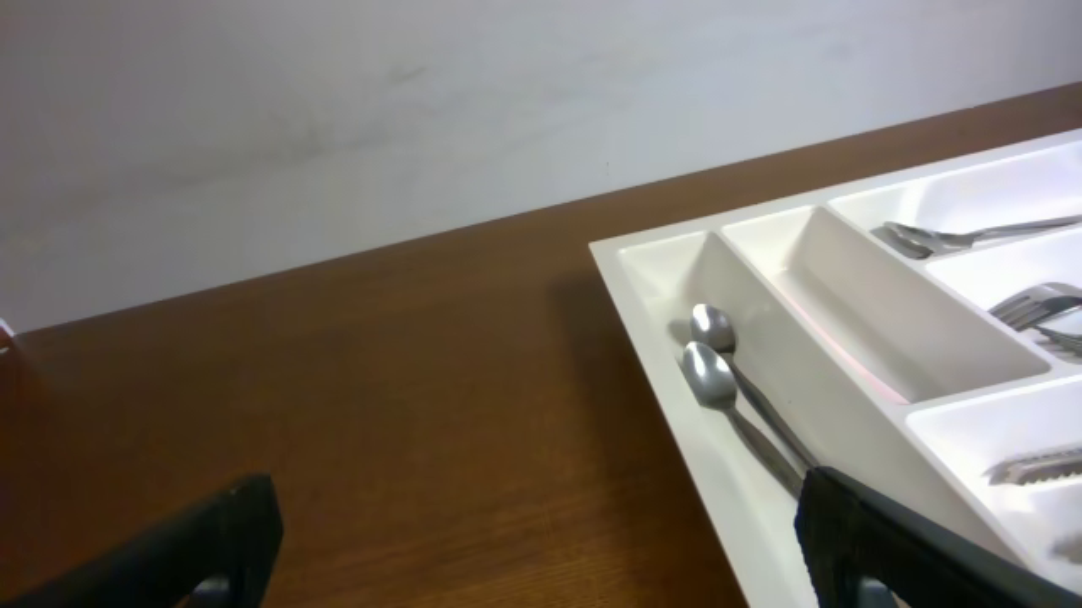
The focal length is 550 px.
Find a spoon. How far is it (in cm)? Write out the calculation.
Pixel: (707, 372)
Endpoints: (688, 345), (778, 481)
Span in the image = √((778 − 688)² + (481 − 345)²) = 163 px
Real span ≈ 9.1 cm
Depth = focal length × real span ÷ span in the image = 550 × 9.1 ÷ 163 = 30.7 cm
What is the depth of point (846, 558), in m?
0.082
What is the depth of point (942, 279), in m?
0.328
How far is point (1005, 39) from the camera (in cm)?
59.4
